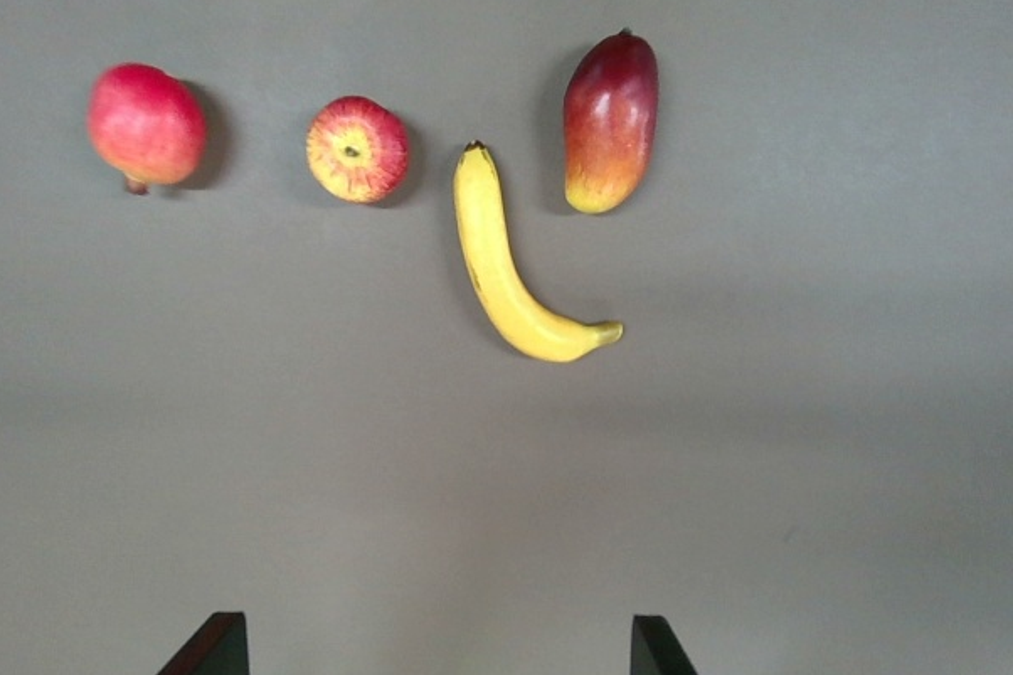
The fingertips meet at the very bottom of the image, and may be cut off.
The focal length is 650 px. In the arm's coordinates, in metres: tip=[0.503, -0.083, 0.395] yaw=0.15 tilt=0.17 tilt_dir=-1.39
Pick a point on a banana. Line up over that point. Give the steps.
Banana: at (539, 332)
Spot straight below the gripper: (464, 352)
Gap right in the picture ≈ 0.060 m
Gap up in the picture ≈ 0.022 m
Picture right, in the arm's axes = (cos(yaw), sin(yaw)) = (cos(0.15), sin(0.15)) = (0.989, 0.149)
Picture up, in the arm's axes = (-sin(yaw), cos(yaw)) = (-0.149, 0.989)
Move = gap right × picture right + gap up × picture up = 0.060 × (0.989, 0.149) + 0.022 × (-0.149, 0.989) = (0.056, 0.031) m
New position = tip + move = (0.503, -0.083) + (0.056, 0.031) = (0.559, -0.052) m
Length of the move = √(0.056² + 0.031²) = 0.064 m
Lined up before the move (within 0.02 m)? 0.064 ≥ 0.02, so no
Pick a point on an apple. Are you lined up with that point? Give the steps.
Apple: at (357, 142)
Spot straight below the gripper: (464, 352)
Gap right in the picture ≈ -0.069 m
Gap up in the picture ≈ 0.162 m
Picture right, in the arm's axes = (cos(yaw), sin(yaw)) = (cos(0.15), sin(0.15)) = (0.989, 0.149)
Picture up, in the arm's axes = (-sin(yaw), cos(yaw)) = (-0.149, 0.989)
Move = gap right × picture right + gap up × picture up = -0.069 × (0.989, 0.149) + 0.162 × (-0.149, 0.989) = (-0.092, 0.150) m
New position = tip + move = (0.503, -0.083) + (-0.092, 0.150) = (0.411, 0.067) m
Length of the move = √((-0.092)² + 0.150²) = 0.176 m
Lined up (within 0.02 m)? 0.176 ≥ 0.02, so no
